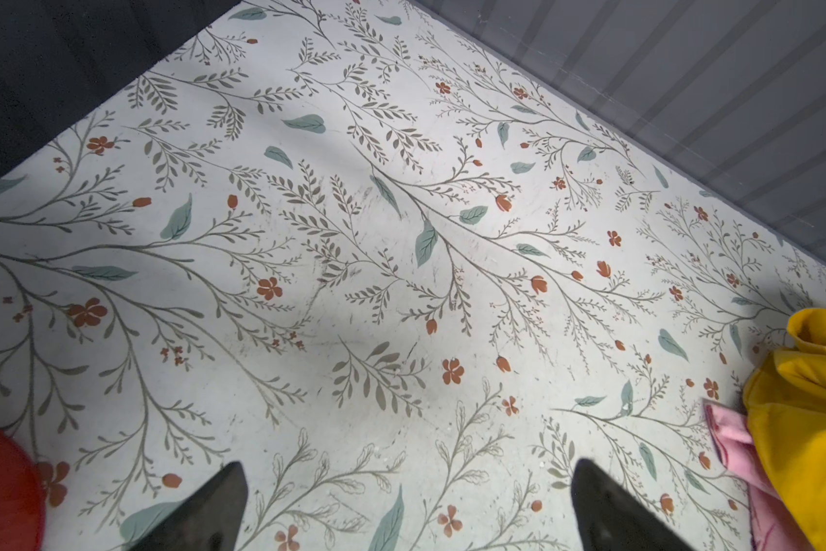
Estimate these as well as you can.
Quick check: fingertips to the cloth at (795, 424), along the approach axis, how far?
About 10.0 centimetres
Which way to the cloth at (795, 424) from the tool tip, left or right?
Right
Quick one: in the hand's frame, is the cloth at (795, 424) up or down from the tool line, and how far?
9.0 centimetres down
